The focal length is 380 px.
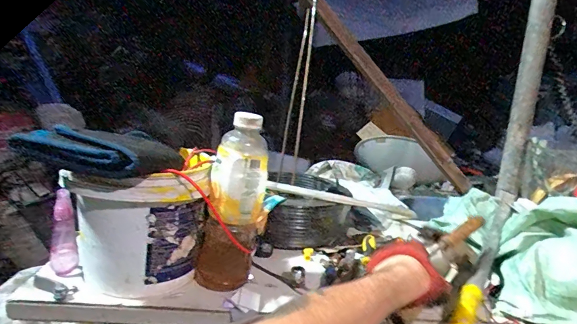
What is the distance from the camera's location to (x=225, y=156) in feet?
1.723

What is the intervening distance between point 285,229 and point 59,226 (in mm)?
365

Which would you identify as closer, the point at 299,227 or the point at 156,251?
the point at 156,251

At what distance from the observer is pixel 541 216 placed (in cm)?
67.7

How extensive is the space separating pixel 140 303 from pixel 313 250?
0.316 m

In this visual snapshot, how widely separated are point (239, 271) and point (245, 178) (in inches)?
6.02

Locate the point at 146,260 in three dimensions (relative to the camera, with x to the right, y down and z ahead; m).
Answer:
(-0.195, 0.136, 0.529)

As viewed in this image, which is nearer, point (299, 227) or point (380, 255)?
point (380, 255)

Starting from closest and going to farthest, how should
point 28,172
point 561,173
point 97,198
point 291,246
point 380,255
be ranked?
point 97,198 < point 380,255 < point 291,246 < point 561,173 < point 28,172

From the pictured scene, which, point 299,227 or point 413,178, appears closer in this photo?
point 299,227

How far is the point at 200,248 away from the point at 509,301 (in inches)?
18.86

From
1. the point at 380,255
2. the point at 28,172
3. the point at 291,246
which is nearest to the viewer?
the point at 380,255

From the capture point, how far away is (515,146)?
0.933 meters

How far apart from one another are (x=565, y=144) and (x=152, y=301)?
0.896 meters

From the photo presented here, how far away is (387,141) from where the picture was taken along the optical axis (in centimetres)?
170.3

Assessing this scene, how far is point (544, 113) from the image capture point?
908 mm

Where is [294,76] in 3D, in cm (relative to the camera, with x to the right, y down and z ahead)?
(1.4, -18.8, 84.5)

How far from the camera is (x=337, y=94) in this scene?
1760 millimetres

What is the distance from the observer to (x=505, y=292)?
1.965 feet

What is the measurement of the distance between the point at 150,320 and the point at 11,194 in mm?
1501

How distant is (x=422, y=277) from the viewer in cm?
49.3

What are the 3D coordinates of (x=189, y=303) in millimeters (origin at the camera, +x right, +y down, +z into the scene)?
(-145, 207, 562)

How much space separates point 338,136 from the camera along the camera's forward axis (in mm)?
1930
